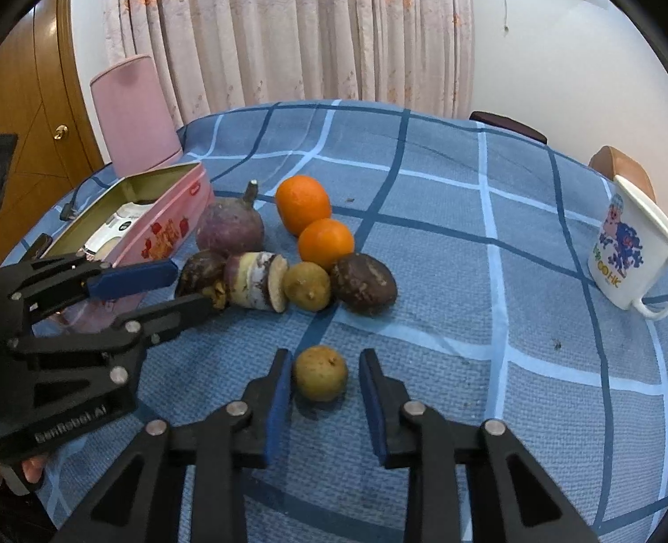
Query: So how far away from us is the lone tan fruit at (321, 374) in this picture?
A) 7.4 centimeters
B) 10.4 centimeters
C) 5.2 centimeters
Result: B
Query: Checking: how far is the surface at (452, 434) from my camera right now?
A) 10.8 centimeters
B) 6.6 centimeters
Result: B
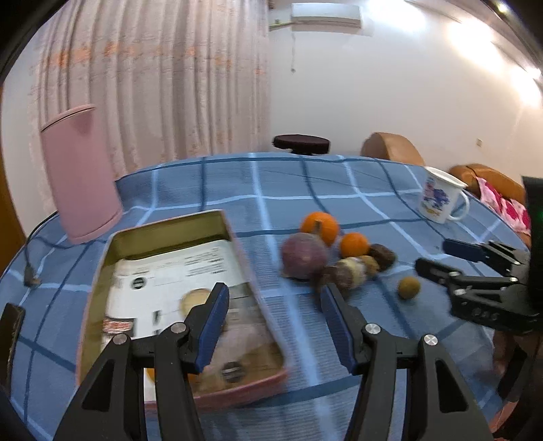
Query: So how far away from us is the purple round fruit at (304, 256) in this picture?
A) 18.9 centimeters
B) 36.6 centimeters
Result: A
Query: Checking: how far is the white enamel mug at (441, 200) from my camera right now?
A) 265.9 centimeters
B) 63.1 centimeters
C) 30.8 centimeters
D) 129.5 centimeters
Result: C
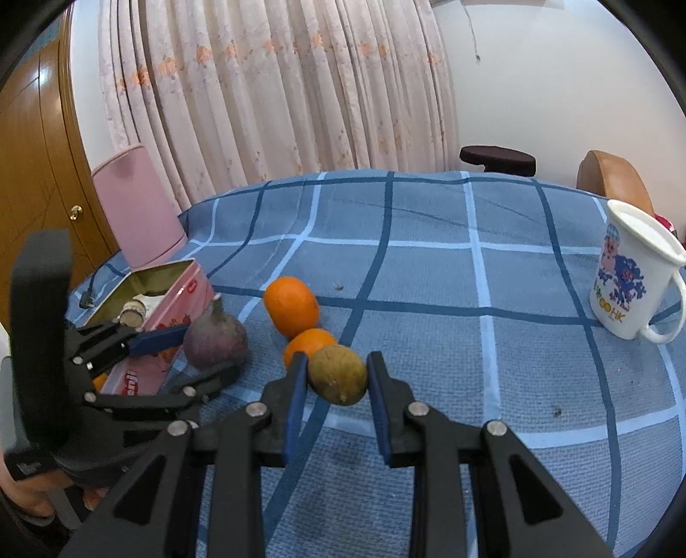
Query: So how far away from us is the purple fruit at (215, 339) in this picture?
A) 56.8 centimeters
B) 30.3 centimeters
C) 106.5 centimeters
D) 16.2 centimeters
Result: D
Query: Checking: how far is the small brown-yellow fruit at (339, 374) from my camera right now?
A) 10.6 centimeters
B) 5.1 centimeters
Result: A
